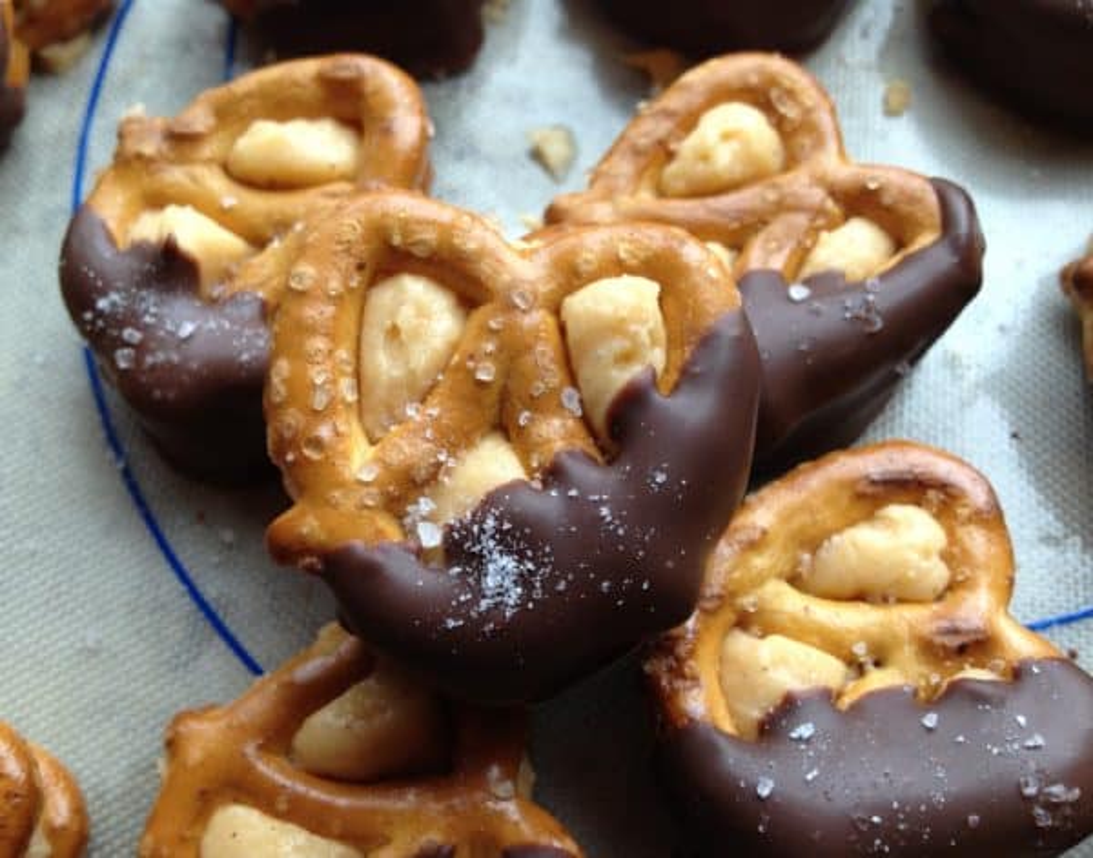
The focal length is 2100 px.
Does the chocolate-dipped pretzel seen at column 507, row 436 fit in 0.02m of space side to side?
no
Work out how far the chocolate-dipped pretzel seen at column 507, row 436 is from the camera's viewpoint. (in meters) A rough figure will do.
0.20m
